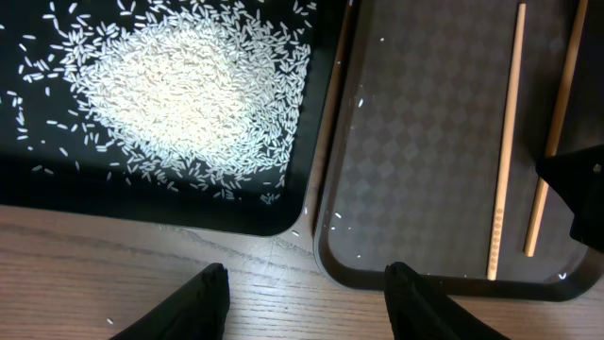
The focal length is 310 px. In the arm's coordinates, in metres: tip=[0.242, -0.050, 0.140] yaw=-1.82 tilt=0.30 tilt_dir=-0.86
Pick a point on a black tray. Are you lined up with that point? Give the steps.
Black tray: at (74, 193)
Spot straight below the gripper: (269, 174)
Gap right in the image ≈ -0.135 m
Gap up in the image ≈ -0.008 m
Image right, in the arm's axes = (cos(yaw), sin(yaw)) = (cos(-1.82), sin(-1.82)) = (-0.247, -0.969)
Image up, in the arm's axes = (-sin(yaw), cos(yaw)) = (0.969, -0.247)
Move = gap right · image right + gap up · image up = -0.135 · (-0.247, -0.969) + (-0.008) · (0.969, -0.247) = (0.026, 0.133) m
Target = tip + move = (0.242, -0.050) + (0.026, 0.133) = (0.268, 0.083) m
Distance to move = √(0.026² + 0.133²) = 0.136 m
Lined up (within 0.02 m)? 0.136 ≥ 0.02, so no
